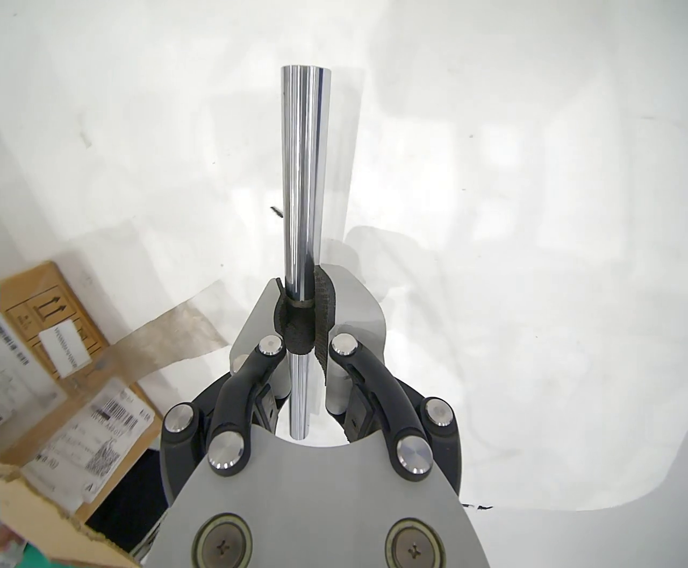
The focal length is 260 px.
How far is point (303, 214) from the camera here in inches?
3.89

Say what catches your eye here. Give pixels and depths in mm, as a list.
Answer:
- steel rod (302,161): 89 mm

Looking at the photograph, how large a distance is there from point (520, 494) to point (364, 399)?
0.214 m

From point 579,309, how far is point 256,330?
139 mm

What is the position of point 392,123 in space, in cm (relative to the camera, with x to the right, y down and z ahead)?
(2.3, -5.8, 9.7)

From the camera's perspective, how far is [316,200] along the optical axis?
9.9 cm

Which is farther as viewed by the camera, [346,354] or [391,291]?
[391,291]

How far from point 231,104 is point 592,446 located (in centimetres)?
27.4

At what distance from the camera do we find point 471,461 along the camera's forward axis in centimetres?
17.7

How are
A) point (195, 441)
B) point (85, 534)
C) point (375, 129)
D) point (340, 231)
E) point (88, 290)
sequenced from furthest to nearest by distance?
point (88, 290) > point (85, 534) > point (340, 231) > point (375, 129) > point (195, 441)

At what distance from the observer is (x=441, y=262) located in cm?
11.6

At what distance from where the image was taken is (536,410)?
0.456 ft

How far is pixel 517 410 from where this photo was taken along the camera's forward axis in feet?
0.471

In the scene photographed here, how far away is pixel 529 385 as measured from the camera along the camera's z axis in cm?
13.3

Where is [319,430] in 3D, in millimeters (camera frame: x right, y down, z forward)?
(-12, 134, 219)

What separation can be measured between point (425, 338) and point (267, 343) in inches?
3.53

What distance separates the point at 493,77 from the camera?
0.080 m

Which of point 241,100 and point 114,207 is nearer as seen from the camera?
point 241,100
